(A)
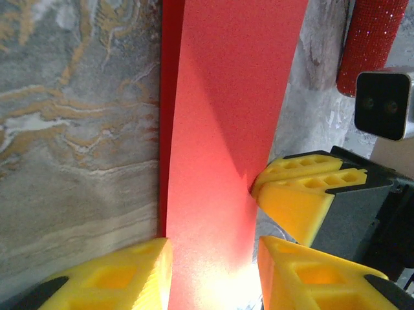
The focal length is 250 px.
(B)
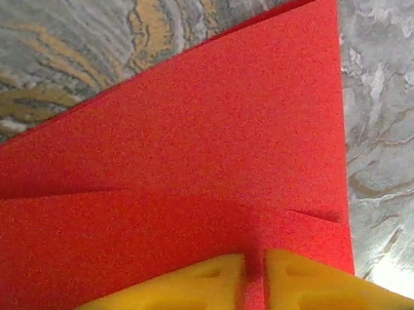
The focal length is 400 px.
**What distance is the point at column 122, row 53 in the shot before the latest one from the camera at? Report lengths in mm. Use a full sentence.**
The point at column 122, row 53 in the shot before the latest one lies at roughly 61 millimetres from the camera.

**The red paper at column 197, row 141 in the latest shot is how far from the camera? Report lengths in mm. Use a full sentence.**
The camera's distance to the red paper at column 197, row 141 in the latest shot comes out to 72 millimetres.

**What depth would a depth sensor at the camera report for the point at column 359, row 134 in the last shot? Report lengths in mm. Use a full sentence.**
The camera sees the point at column 359, row 134 in the last shot at a depth of 105 millimetres.

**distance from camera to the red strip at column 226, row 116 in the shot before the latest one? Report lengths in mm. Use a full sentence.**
The distance from the camera to the red strip at column 226, row 116 in the shot before the latest one is 106 millimetres.

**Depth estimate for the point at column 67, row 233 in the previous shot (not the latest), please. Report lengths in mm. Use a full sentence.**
From the look of it, the point at column 67, row 233 in the previous shot (not the latest) is 64 millimetres from the camera.

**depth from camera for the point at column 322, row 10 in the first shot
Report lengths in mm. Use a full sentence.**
The estimated depth of the point at column 322, row 10 in the first shot from the camera is 169 millimetres.

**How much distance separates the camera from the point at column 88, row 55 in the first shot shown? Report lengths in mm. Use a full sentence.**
The estimated depth of the point at column 88, row 55 in the first shot shown from the camera is 55 millimetres.

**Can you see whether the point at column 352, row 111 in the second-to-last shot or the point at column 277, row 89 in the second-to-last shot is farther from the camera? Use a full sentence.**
For the point at column 352, row 111 in the second-to-last shot versus the point at column 277, row 89 in the second-to-last shot, the deeper object is the point at column 352, row 111 in the second-to-last shot.

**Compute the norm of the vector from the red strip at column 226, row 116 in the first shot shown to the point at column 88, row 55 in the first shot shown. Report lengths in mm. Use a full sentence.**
The red strip at column 226, row 116 in the first shot shown and the point at column 88, row 55 in the first shot shown sit about 62 millimetres from each other.

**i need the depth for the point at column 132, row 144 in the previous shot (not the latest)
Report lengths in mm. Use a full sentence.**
The depth of the point at column 132, row 144 in the previous shot (not the latest) is 73 millimetres.

